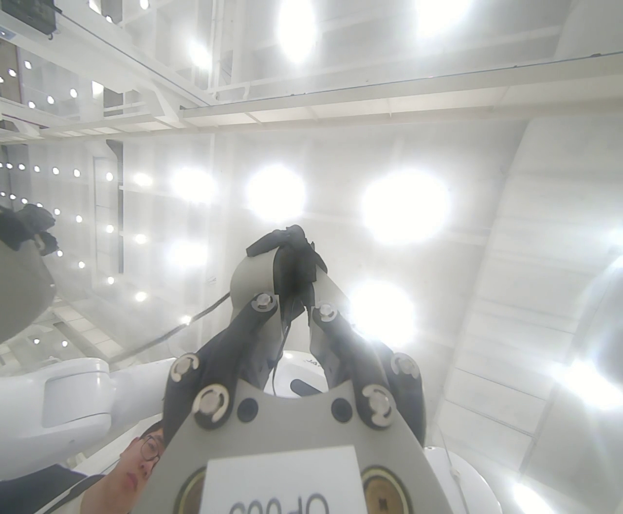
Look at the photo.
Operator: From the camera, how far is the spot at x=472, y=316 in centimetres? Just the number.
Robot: 202
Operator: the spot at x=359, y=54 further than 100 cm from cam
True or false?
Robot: True.
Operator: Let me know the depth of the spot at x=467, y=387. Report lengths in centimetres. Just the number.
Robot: 205
